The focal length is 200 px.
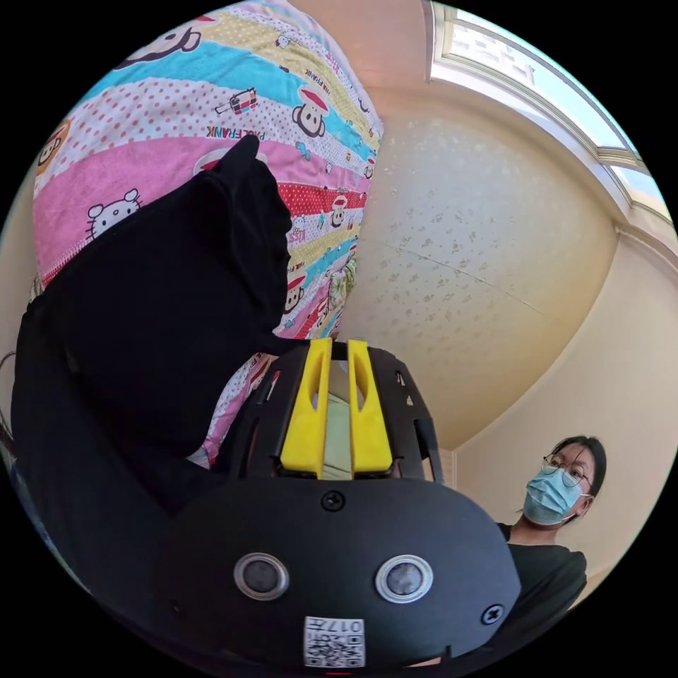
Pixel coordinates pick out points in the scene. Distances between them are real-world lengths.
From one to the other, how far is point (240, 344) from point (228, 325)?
0.09 metres

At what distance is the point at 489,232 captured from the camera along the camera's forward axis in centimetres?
117.6

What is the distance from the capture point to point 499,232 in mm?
1137

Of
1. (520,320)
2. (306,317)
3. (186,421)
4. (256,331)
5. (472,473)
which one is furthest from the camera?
(472,473)

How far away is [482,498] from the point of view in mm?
1904

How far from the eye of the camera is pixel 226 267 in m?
0.37

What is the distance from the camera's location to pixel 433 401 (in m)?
2.39

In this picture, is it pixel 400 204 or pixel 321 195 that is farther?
pixel 400 204

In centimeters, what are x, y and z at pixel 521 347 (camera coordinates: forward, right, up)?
(159.1, 188.8, -0.8)

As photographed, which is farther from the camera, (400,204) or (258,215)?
(400,204)

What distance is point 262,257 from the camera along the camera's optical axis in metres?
0.47

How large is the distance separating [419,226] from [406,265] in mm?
351

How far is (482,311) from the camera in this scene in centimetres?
156.6

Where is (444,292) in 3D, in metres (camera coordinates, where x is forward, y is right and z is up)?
(1.602, 0.912, 0.483)

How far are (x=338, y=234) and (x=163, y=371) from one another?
3.669ft

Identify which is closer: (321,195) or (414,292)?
(321,195)

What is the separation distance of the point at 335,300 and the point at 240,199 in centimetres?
115.9

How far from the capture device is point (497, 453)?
201.3 centimetres

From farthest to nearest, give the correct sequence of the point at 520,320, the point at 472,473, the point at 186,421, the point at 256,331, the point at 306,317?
the point at 472,473, the point at 520,320, the point at 306,317, the point at 256,331, the point at 186,421

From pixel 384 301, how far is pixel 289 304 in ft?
3.98

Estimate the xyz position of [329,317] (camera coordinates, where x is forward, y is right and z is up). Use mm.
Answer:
(1588, -102, 232)

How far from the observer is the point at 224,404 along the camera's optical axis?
545 mm

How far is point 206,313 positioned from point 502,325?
2204 millimetres
